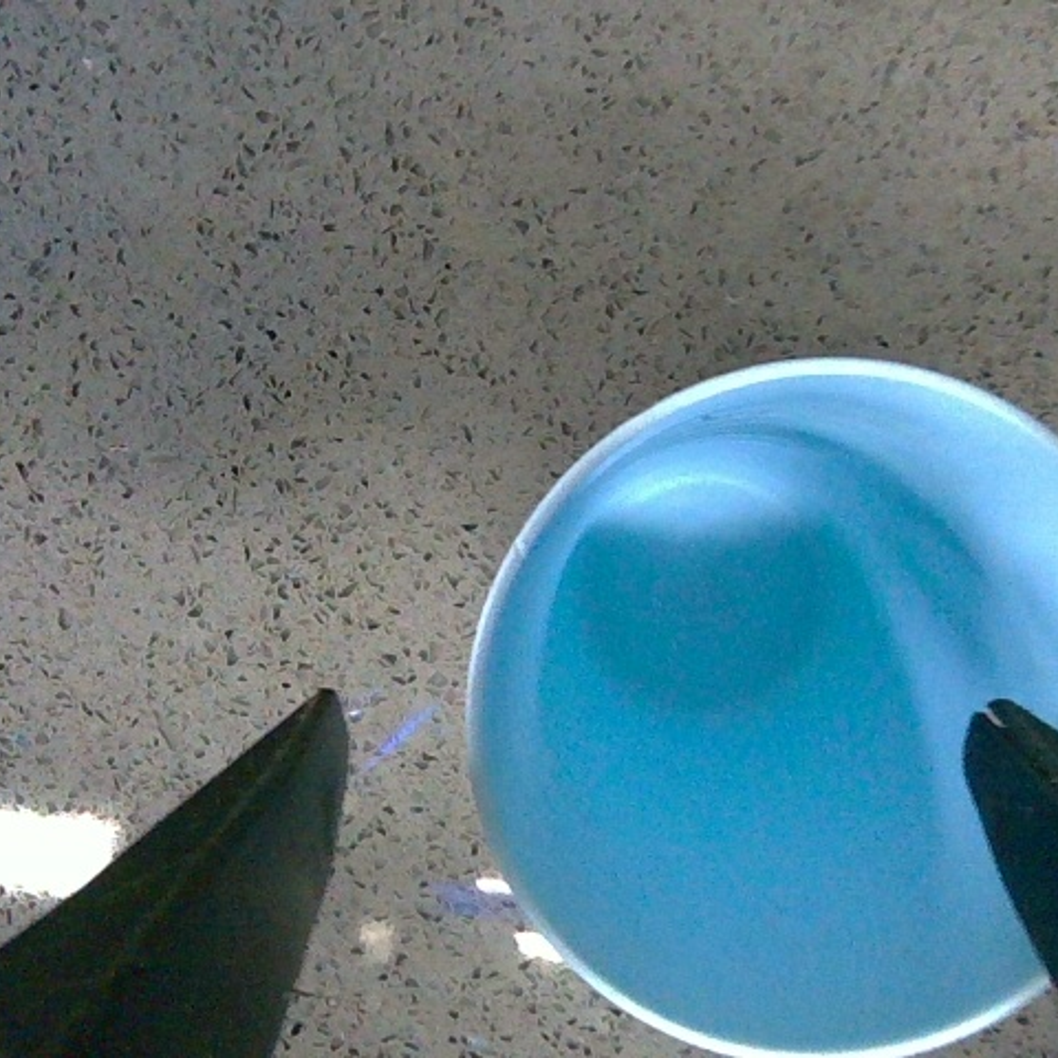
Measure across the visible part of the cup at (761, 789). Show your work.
Actual size ≈ 7.7 cm
Edge pixels: (619, 1003), (1015, 409)
Apparent size = sqrt((1015 - 619)^2 + (1003 - 409)^2) = 714 px
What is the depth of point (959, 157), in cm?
17.1
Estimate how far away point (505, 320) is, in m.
0.171
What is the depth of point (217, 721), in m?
0.176
